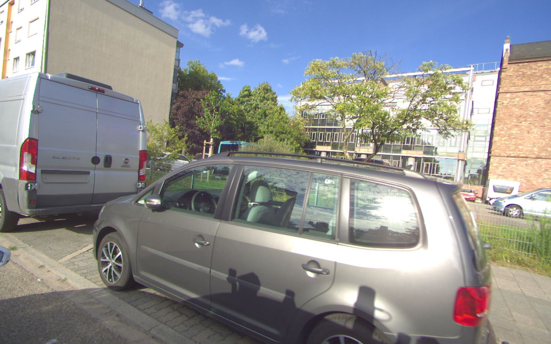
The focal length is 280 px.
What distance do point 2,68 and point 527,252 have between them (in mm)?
42754

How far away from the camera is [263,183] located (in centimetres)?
271

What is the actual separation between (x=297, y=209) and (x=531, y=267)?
5294 millimetres

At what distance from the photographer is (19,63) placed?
86.3 ft

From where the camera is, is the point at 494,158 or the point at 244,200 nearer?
the point at 244,200

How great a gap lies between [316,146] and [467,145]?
73.1 ft

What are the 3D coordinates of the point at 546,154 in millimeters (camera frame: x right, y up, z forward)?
(31266, 2778, 32792)

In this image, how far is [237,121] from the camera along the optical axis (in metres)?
43.5

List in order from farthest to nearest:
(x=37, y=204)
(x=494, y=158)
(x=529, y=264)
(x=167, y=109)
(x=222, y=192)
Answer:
(x=494, y=158) > (x=167, y=109) > (x=529, y=264) > (x=37, y=204) > (x=222, y=192)

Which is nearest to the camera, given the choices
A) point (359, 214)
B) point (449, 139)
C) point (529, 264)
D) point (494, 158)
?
point (359, 214)

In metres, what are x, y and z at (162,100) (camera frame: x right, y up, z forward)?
(-13.18, 8.77, 32.71)

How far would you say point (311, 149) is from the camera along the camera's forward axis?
49928 mm

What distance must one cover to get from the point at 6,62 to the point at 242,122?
85.8ft

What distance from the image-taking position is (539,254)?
18.2ft

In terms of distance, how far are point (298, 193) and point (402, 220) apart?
4.99ft

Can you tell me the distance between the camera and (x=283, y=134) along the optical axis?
41.0 metres

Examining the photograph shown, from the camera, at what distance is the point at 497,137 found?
3543cm

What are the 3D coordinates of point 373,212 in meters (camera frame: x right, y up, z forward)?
(0.81, -0.27, 2.38)

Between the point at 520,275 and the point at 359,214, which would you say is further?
the point at 520,275

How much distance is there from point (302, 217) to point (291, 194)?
33 centimetres

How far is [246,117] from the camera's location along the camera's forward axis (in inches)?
1802

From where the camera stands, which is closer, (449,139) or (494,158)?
(449,139)

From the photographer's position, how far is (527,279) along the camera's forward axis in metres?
4.84
